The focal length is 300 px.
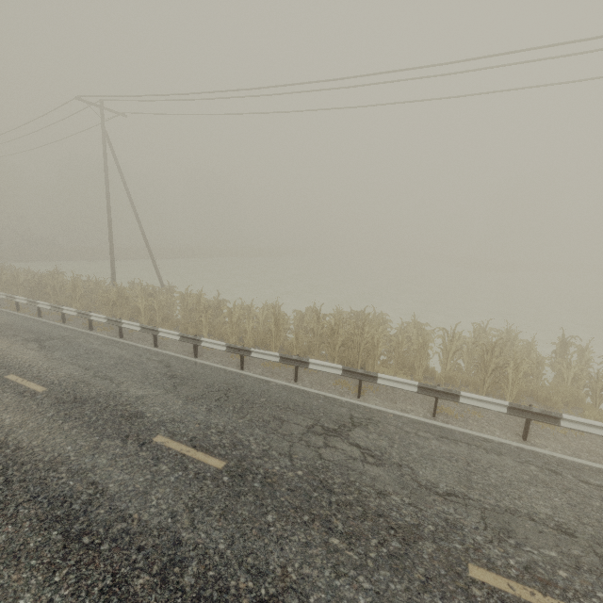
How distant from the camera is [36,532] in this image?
4.36m

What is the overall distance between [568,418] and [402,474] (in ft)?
13.2

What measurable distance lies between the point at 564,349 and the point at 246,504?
41.7 ft

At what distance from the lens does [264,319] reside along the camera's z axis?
43.4ft

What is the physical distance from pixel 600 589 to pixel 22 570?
24.6ft

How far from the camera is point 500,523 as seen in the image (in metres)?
4.77

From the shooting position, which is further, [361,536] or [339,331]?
[339,331]

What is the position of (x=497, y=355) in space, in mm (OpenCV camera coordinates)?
(6597, 1819, 10125)

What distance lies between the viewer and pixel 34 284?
57.1ft

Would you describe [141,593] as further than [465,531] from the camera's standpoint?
No

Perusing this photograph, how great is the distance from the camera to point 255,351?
9508mm

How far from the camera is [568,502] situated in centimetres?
525

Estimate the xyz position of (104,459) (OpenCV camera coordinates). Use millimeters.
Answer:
(-3749, 2997, 5727)

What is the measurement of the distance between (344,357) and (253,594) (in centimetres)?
705

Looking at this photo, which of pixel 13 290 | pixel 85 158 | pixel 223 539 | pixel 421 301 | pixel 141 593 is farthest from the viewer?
pixel 85 158

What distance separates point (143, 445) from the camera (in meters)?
6.13

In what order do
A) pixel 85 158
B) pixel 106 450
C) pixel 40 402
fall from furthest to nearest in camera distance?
1. pixel 85 158
2. pixel 40 402
3. pixel 106 450

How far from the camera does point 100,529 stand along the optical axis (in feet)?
14.5

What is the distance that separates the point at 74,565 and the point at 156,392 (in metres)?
4.39

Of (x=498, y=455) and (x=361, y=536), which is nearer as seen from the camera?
(x=361, y=536)

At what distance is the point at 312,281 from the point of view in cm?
3459
